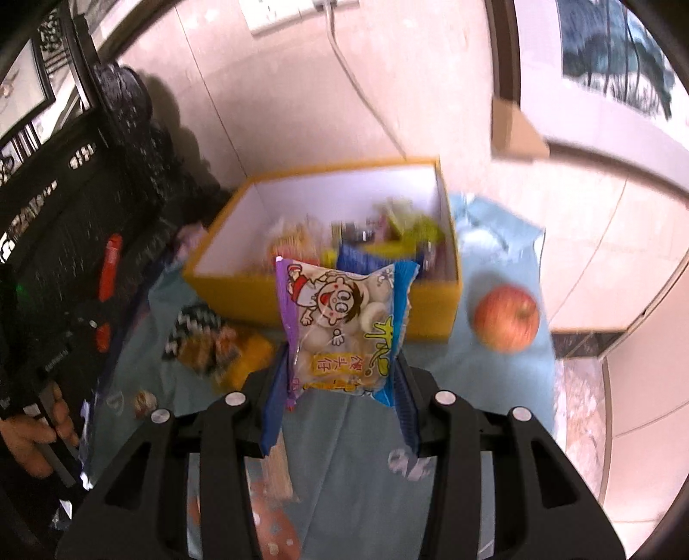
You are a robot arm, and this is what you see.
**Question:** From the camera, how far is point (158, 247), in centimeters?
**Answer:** 47.2 cm

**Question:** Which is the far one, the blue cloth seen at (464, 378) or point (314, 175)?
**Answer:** point (314, 175)

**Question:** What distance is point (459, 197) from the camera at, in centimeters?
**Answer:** 41.3 cm

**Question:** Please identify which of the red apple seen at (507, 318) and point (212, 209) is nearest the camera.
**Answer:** the red apple seen at (507, 318)

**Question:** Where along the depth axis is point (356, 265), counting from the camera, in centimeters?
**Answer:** 29.1 cm

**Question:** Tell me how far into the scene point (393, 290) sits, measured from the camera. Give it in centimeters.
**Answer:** 10.4 cm

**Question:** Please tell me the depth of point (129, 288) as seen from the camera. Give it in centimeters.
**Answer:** 40.6 cm

